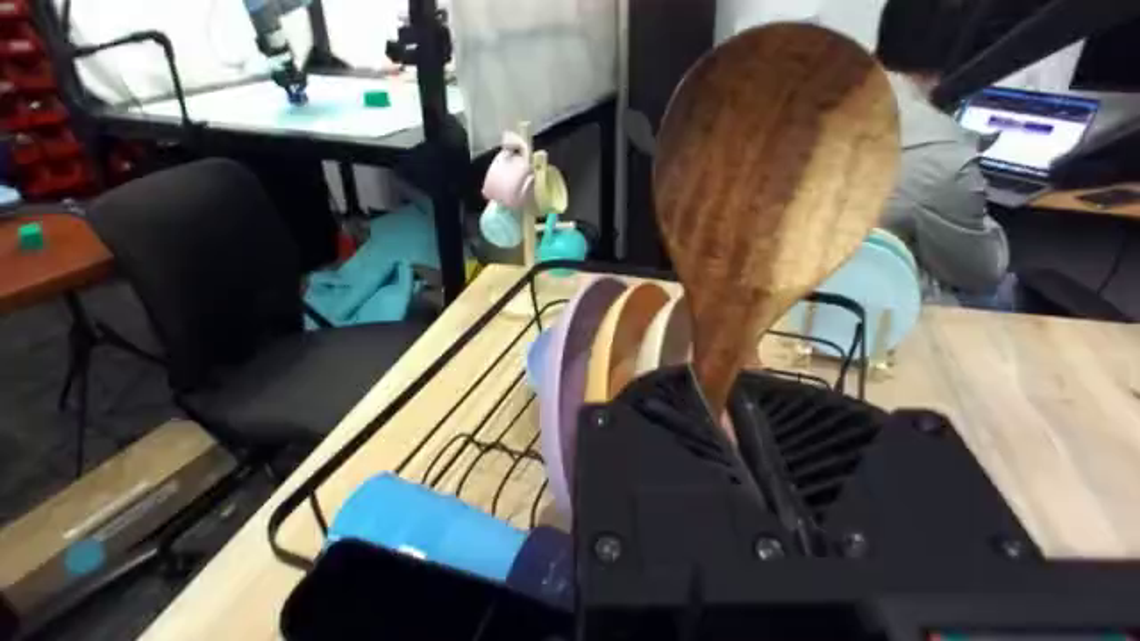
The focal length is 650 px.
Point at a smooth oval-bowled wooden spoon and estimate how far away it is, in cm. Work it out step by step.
Position in the image: (777, 139)
Opposite edges: (660, 127), (833, 270)
Apparent span = sqrt((833 - 660)^2 + (270 - 127)^2) = 224 px
Actual span ≈ 6.4 cm
Distance from the camera = focal length * actual span / apparent span = 650 * 6.4 / 224 = 18.6 cm
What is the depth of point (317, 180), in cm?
257.6
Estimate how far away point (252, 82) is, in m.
2.36
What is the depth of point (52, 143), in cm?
306.4
